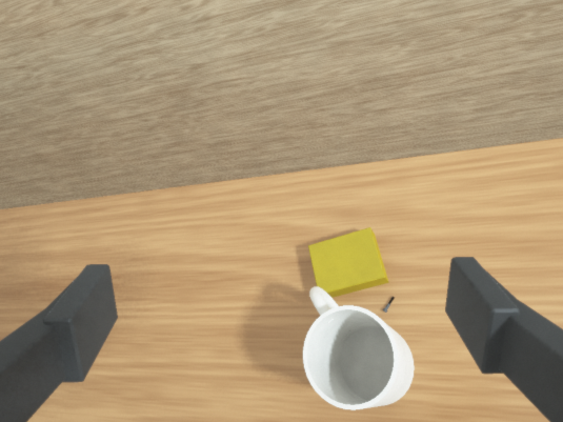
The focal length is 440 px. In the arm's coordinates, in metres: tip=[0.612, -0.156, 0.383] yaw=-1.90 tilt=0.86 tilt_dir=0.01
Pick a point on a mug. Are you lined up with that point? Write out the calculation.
Mug: at (355, 356)
Where the gripper would land if lowered vertically: (417, 364)
Offset right in the picture ≈ -0.057 m
Offset up in the picture ≈ 0.009 m
Picture right, in the arm's axes = (cos(yaw), sin(yaw)) = (cos(-1.90), sin(-1.90)) = (-0.323, -0.946)
Picture up, in the arm's axes = (-sin(yaw), cos(yaw)) = (0.946, -0.323)
Move = offset right × picture right + offset up × picture up = -0.057 × (-0.323, -0.946) + 0.009 × (0.946, -0.323) = (0.027, 0.051) m
Target = tip + move = (0.612, -0.156) + (0.027, 0.051) = (0.639, -0.105) m
Length of the move = √(0.027² + 0.051²) = 0.058 m
Lined up (within 0.02 m)? 0.058 ≥ 0.02, so no
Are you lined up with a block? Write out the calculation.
Block: at (347, 263)
Where the gripper would land if lowered vertically: (417, 364)
Offset right in the picture ≈ -0.051 m
Offset up in the picture ≈ 0.094 m
Picture right, in the arm's axes = (cos(yaw), sin(yaw)) = (cos(-1.90), sin(-1.90)) = (-0.323, -0.946)
Picture up, in the arm's axes = (-sin(yaw), cos(yaw)) = (0.946, -0.323)
Move = offset right × picture right + offset up × picture up = -0.051 × (-0.323, -0.946) + 0.094 × (0.946, -0.323) = (0.105, 0.018) m
Target = tip + move = (0.612, -0.156) + (0.105, 0.018) = (0.717, -0.138) m
Length of the move = √(0.105² + 0.018²) = 0.107 m
Lined up (within 0.02 m)? 0.107 ≥ 0.02, so no
